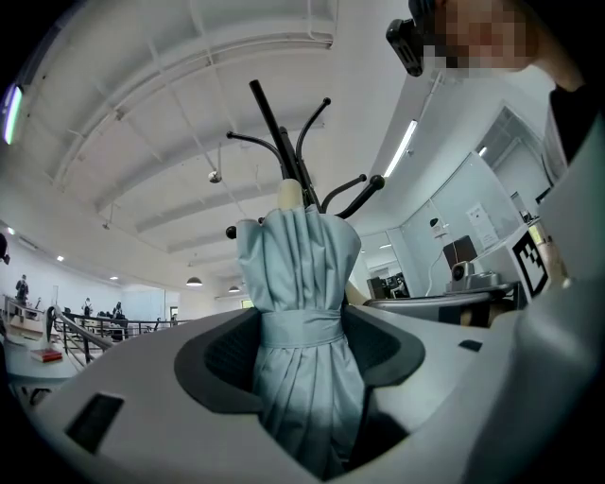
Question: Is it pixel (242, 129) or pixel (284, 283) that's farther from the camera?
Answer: The more distant is pixel (242, 129).

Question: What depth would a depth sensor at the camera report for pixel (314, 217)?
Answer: Close to 0.09 meters.

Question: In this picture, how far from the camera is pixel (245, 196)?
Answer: That's 3.02 meters.

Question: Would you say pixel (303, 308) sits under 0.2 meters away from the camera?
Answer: Yes

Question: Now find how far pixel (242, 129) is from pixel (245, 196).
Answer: Straight line: 1.49 meters.

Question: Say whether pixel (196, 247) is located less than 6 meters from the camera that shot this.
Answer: Yes

